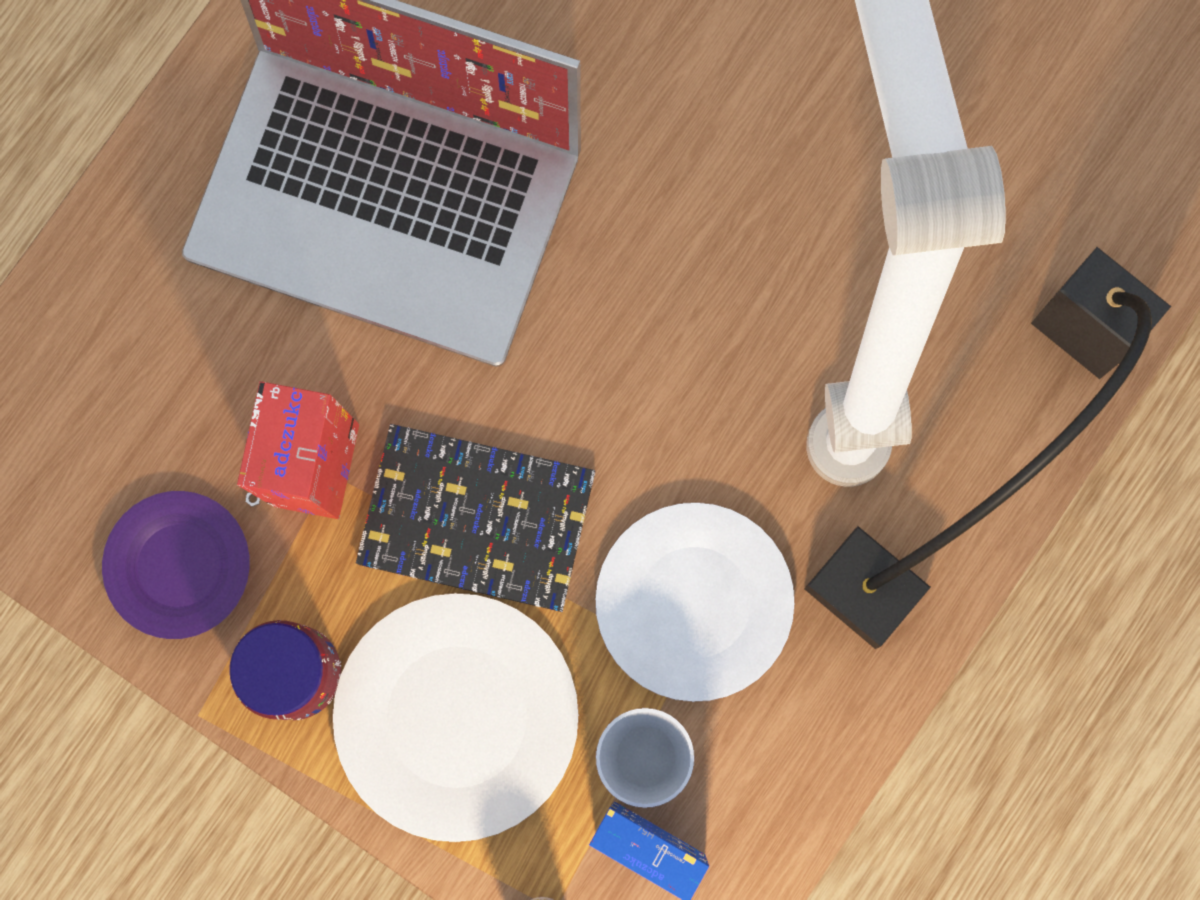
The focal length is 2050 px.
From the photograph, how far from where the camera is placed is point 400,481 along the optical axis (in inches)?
76.53

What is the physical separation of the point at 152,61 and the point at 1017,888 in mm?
1548

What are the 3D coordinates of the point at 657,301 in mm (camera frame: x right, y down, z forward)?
(55, -143, 1977)

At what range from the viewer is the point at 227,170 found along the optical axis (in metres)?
1.996

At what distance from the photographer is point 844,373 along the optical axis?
196.1 centimetres

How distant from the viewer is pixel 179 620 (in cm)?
193.7

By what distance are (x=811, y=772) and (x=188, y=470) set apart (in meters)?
0.658

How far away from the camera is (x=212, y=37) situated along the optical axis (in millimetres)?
2028

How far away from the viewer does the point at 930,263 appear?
1.292 metres

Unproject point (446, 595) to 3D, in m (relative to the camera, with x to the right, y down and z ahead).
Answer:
(-0.144, 0.137, 1.926)

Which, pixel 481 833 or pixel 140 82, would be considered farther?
pixel 140 82

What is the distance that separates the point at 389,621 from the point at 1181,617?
113.9 cm

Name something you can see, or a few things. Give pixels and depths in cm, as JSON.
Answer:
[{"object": "laptop", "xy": [393, 169], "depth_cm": 199.1}, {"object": "box", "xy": [298, 450], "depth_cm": 179.0}]

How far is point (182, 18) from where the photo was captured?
273.2 centimetres

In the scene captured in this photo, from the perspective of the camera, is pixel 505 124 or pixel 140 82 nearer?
pixel 505 124

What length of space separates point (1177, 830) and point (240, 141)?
4.680 feet

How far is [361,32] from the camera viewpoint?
1880 millimetres

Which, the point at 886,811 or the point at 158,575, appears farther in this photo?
the point at 886,811
